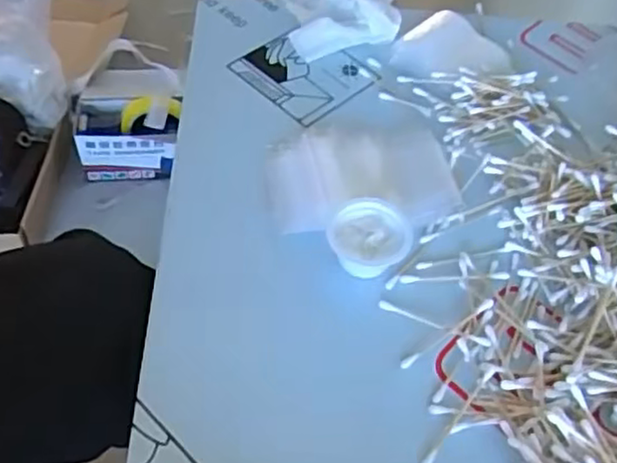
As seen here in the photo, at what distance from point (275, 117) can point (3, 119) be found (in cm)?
56.7

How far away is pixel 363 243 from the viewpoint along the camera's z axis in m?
0.436

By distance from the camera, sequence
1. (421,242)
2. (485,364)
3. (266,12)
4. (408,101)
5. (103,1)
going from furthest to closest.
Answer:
1. (103,1)
2. (266,12)
3. (408,101)
4. (421,242)
5. (485,364)

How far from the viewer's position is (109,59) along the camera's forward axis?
3.623 ft

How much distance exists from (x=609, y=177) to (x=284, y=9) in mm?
309

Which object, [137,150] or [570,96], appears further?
[137,150]

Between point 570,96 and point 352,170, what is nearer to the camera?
point 352,170

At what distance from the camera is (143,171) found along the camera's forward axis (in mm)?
1045

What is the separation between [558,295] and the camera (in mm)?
431

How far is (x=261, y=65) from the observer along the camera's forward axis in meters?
0.563

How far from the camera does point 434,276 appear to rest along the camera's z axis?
0.444 m

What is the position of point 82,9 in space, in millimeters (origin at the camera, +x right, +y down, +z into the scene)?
(-419, -412, 1259)

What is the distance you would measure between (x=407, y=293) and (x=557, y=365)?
0.332 ft

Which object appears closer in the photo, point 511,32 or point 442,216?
point 442,216

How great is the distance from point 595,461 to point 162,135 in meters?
0.774

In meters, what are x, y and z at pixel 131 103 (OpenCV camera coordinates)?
(-0.259, -0.189, 0.997)

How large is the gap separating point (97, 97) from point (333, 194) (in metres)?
0.672

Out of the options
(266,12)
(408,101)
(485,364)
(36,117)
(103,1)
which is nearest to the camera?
(485,364)

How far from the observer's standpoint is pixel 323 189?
1.539 feet

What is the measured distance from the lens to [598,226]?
1.479 feet

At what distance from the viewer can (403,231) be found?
438 millimetres

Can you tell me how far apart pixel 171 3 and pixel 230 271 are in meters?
1.046

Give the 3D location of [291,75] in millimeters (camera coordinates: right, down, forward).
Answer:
(-14, -129, 557)
